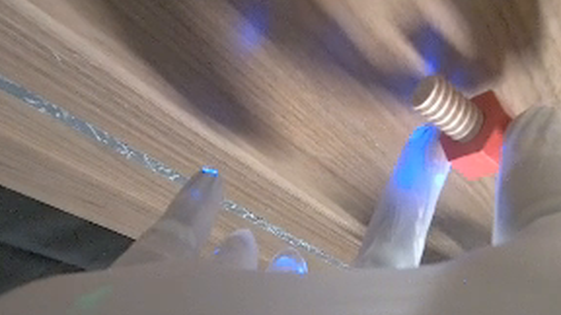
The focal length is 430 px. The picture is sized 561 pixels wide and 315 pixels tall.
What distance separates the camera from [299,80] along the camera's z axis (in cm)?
17.6

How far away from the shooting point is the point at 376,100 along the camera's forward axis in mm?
173

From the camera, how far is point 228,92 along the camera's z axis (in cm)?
19.7

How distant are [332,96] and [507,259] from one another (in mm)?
119

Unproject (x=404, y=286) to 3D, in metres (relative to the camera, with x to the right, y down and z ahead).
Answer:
(0.020, 0.019, 0.067)

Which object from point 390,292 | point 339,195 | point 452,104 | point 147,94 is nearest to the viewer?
point 390,292

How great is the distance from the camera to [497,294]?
62mm

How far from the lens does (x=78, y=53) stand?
20.3 cm

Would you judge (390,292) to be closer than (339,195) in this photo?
Yes

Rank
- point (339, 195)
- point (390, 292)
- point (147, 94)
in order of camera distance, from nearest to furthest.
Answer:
point (390, 292) < point (147, 94) < point (339, 195)

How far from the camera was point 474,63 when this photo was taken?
14.2 cm

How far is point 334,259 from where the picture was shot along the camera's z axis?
1.317 feet

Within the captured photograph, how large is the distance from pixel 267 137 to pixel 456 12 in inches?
4.49

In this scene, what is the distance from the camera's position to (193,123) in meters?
0.231

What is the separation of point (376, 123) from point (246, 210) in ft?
0.571

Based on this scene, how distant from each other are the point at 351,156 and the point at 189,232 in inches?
4.05

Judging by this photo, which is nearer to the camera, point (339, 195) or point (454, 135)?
point (454, 135)

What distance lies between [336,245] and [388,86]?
8.50 inches

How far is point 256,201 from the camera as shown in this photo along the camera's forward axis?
31.2 centimetres

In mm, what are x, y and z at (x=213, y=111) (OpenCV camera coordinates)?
(-31, -19, 216)

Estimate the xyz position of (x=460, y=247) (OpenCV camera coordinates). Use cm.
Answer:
(12.5, 5.8, 28.8)

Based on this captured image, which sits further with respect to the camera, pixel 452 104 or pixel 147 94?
pixel 147 94

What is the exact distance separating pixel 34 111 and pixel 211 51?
0.498ft
